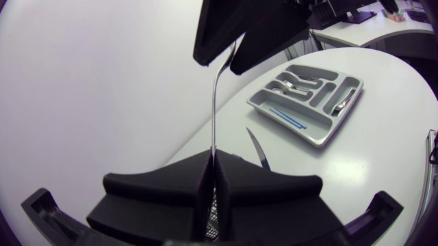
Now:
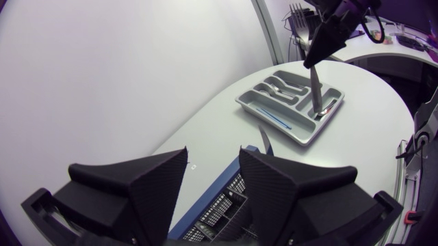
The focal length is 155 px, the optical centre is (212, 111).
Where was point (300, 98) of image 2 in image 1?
[314, 92]
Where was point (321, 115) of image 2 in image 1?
[338, 109]
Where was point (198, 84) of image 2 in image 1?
[210, 89]
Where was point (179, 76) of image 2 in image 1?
[189, 83]
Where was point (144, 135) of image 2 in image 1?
[158, 145]
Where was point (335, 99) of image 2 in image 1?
[353, 89]
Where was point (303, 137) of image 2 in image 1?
[319, 137]
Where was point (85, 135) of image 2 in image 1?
[100, 147]
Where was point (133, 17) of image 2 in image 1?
[135, 31]
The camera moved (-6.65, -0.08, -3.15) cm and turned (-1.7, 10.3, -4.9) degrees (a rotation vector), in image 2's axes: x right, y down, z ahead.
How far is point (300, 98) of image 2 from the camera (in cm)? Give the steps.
Same point in image 1: (314, 92)
Lens distortion: too large to triangulate
Depth by eye ~ 48.2 cm
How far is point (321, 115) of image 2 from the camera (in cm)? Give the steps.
Same point in image 1: (338, 109)
Lens distortion: too large to triangulate
Depth by eye ~ 41.5 cm
